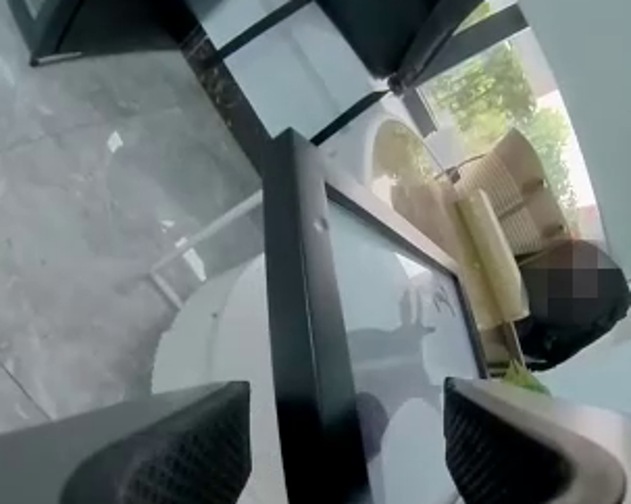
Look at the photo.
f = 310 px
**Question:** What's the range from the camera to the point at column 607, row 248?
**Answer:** ~82.2 cm

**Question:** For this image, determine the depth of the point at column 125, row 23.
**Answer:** ~57.6 cm

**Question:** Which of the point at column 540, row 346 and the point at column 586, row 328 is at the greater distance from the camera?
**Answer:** the point at column 540, row 346

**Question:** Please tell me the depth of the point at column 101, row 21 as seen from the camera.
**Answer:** ~49.8 cm

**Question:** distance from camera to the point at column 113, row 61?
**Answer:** ~60.9 cm

